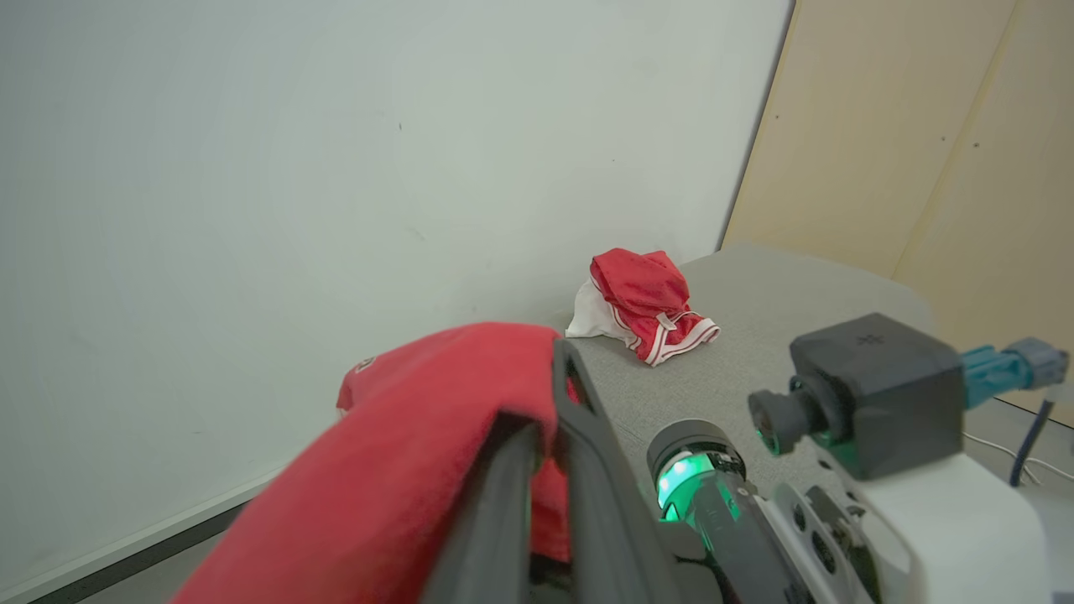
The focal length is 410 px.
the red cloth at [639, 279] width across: 108 mm
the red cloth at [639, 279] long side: 164 mm
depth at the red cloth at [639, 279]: 543 mm
